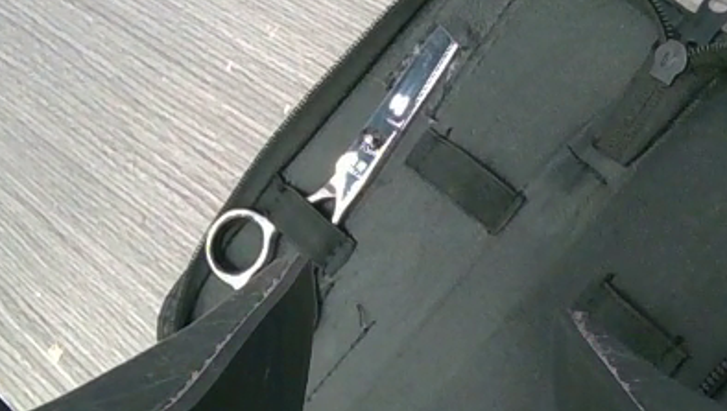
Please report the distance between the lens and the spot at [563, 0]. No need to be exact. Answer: around 26 centimeters
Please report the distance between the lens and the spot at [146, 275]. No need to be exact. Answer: around 33 centimeters
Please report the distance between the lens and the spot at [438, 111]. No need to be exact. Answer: around 28 centimeters
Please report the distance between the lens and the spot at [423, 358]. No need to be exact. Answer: around 26 centimeters
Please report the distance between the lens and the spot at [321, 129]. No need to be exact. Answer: around 29 centimeters
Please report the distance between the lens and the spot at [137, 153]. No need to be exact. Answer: around 34 centimeters
